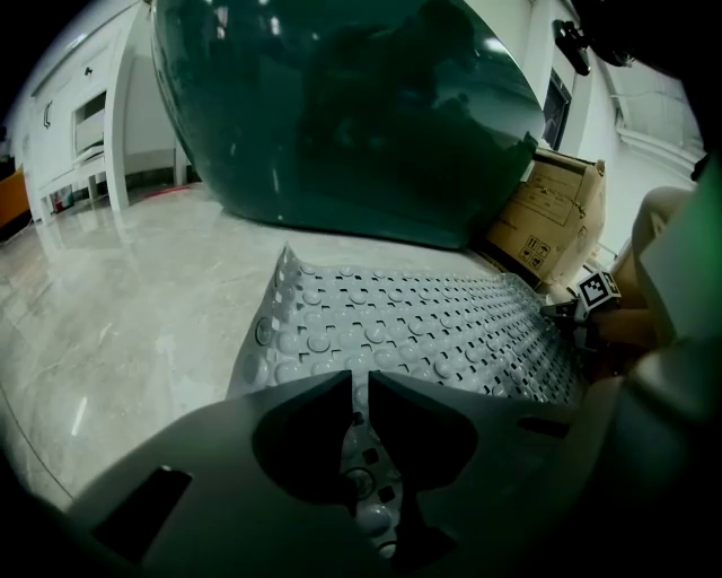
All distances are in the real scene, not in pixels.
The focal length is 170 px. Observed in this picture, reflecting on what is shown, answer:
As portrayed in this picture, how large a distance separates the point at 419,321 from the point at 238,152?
376mm

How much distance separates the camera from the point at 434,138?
0.732 feet

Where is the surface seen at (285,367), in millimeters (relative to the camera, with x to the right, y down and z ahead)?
(-59, 60, 119)

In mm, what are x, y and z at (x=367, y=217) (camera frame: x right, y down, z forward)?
(11, -151, 340)

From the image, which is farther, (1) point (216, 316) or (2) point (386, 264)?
(2) point (386, 264)

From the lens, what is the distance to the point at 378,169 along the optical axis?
0.261 meters

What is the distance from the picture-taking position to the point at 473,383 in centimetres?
14.7

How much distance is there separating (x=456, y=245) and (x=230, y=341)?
593mm

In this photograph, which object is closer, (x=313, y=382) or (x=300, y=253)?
(x=313, y=382)

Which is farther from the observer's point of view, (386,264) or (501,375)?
(386,264)

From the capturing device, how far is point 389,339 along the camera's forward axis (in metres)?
0.168

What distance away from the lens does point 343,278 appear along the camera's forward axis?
8.97 inches

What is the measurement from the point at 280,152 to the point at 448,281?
1.203ft

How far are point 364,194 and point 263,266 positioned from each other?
0.722 ft

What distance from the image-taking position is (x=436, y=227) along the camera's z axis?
0.408m

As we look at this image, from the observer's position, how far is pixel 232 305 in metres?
0.152

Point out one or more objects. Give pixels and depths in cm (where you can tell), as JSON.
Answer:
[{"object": "mat", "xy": [406, 323], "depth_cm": 19.1}, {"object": "dark green bathtub", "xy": [349, 113]}]

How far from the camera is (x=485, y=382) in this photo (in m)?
0.150
